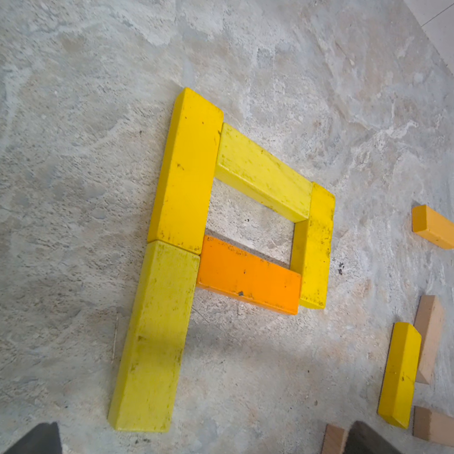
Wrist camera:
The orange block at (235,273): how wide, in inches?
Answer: 1.1 in
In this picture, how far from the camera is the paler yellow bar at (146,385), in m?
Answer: 0.145 m
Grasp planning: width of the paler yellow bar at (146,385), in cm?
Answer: 3.0 cm
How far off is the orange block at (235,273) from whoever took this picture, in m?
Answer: 0.181 m
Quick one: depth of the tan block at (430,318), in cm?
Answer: 31.8 cm
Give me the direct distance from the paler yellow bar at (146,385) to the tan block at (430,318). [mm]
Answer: 320 mm
